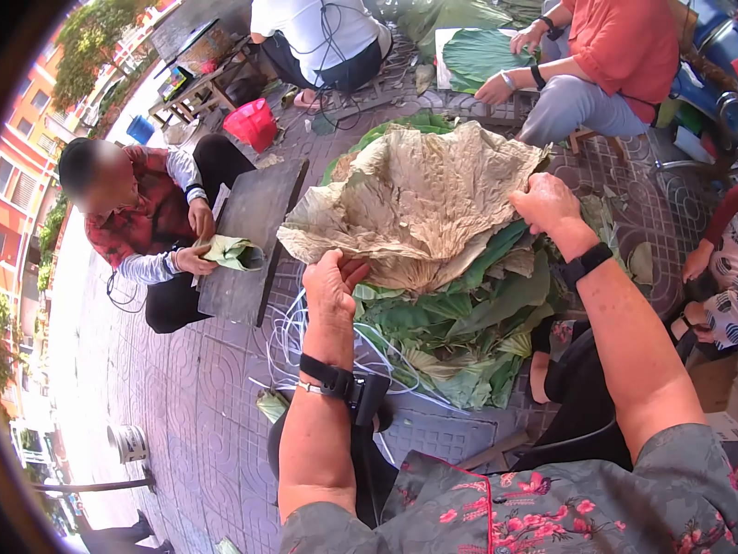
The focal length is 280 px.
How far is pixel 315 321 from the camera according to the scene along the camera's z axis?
332 millimetres

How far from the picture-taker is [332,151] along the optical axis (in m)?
1.128

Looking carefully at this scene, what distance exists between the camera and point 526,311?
68.0 centimetres

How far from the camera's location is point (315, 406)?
0.969 ft

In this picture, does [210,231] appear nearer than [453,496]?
No

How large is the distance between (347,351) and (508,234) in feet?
0.939

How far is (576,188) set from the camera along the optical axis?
0.747 m

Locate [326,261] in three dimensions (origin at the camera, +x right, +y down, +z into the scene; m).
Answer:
(-0.056, -0.020, 0.373)

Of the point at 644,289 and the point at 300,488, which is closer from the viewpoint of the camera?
the point at 300,488

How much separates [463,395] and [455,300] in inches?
17.18

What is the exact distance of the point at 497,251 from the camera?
1.273 feet

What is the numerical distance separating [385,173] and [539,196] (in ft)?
0.850

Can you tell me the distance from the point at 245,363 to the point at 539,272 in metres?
1.048

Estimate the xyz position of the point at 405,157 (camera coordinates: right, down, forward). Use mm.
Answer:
(57, -200, 441)

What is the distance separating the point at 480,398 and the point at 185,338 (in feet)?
4.428

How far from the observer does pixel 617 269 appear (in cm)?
21.1

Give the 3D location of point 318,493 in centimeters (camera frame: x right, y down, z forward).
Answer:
(-6.7, 24.1, 24.7)

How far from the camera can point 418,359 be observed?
0.747 meters

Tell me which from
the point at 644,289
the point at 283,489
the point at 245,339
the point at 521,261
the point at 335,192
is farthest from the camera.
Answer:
the point at 245,339

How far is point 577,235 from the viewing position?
0.772ft

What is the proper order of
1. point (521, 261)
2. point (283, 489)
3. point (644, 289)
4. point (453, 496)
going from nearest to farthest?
1. point (453, 496)
2. point (283, 489)
3. point (521, 261)
4. point (644, 289)

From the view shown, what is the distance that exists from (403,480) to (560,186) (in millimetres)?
479
